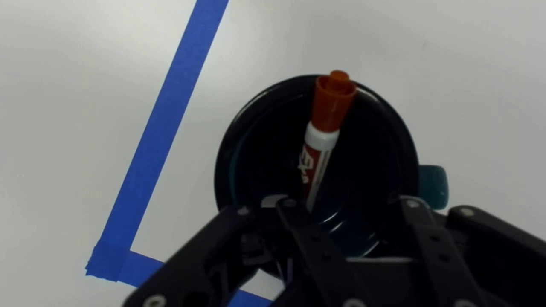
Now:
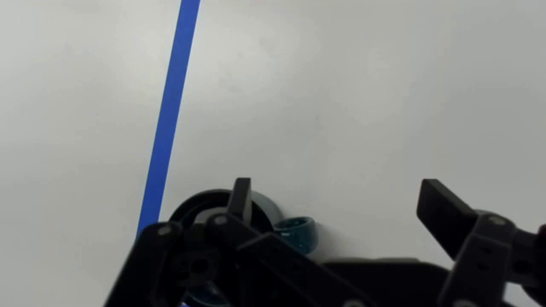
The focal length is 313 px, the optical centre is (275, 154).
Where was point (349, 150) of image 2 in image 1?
[463, 95]
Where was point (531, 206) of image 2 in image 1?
out of view
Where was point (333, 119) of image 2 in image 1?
[449, 50]
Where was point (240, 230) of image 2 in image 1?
on the gripper
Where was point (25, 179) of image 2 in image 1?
out of view
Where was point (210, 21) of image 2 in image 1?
out of view
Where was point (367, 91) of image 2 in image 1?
[499, 23]
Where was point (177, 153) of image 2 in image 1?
[219, 53]
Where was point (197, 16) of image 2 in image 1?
out of view
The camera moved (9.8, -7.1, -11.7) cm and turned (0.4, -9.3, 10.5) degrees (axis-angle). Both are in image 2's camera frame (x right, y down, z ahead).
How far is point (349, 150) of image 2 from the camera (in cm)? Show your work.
In image 1: (463, 95)
Lens distortion: small
With the camera's turn undone = (463, 95) rotated by (-0.4, 9.3, -10.5) degrees = (523, 48)
Disparity in x = 523 - 349 = 174 px
Pixels from centre = 523 - 275 = 248 px
Depth = (focal length × move right - pixels from centre × move ahead) / disparity = (313 × 9.8 - 248 × (-11.7)) / 174 = (3067.4 - (-2901.6)) / 174 = 5969 / 174 = 34.3 cm
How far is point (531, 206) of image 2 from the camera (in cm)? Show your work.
In image 1: out of view, so can't triangulate
Depth ≈ 31.1 cm
